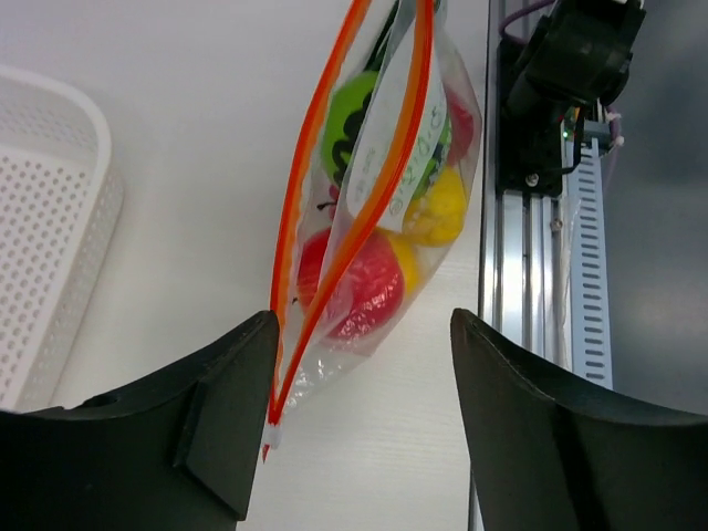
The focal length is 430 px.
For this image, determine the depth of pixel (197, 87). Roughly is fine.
About 460 millimetres
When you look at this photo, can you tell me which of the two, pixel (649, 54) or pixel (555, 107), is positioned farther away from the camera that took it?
Pixel (649, 54)
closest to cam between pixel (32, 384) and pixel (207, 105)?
Pixel (32, 384)
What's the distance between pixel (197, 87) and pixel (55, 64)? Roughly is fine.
About 151 millimetres
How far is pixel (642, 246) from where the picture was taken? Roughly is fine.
About 454 millimetres
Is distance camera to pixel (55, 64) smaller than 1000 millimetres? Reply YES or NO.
YES
